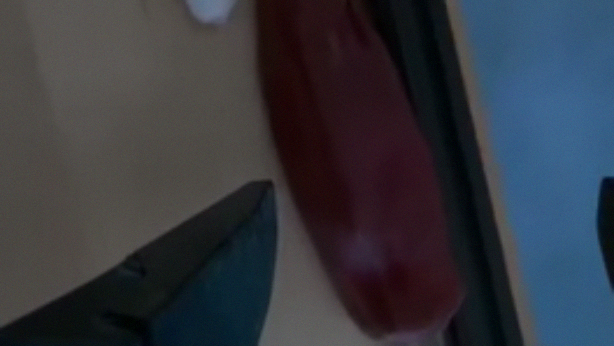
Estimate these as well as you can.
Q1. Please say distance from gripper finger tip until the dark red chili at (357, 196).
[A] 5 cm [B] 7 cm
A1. B

